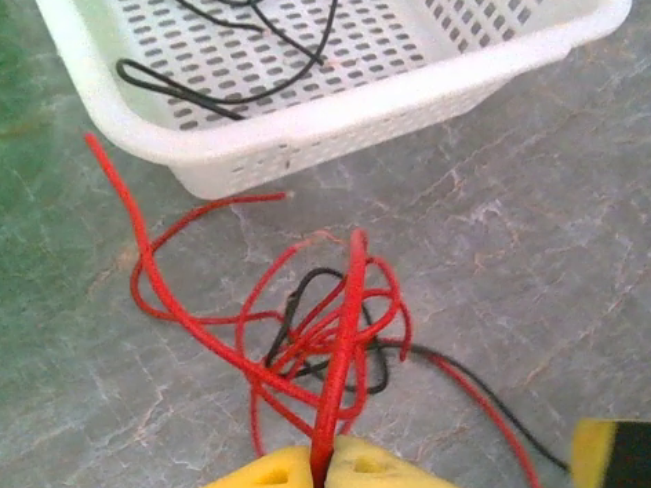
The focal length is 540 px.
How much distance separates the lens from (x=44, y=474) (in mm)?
230

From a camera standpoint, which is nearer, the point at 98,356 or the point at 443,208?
the point at 98,356

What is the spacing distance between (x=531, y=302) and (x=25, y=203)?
0.922 ft

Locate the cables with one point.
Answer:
(328, 324)

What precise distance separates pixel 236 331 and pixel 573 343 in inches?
7.34

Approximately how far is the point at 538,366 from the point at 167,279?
0.203 meters

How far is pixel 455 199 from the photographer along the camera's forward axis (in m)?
0.330

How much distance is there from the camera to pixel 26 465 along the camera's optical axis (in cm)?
23.1

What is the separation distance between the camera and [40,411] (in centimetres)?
24.1

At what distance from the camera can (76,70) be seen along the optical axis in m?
0.198

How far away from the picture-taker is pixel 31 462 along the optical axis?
0.759 ft

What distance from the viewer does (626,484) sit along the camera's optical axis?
0.538 ft

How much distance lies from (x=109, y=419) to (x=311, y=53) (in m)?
0.240

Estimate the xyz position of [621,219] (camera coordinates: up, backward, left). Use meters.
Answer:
(0.015, -0.345, -0.188)

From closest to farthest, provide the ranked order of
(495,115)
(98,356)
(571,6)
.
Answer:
(98,356) → (571,6) → (495,115)

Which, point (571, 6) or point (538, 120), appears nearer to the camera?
point (571, 6)

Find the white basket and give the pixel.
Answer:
(342,145)

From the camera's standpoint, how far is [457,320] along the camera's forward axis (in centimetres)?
29.5

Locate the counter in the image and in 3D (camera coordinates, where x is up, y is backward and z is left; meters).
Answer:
(632, 214), at (0.019, -0.348, -0.197)

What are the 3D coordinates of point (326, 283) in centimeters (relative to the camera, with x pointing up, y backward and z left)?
(-2.1, -29.2, 0.0)
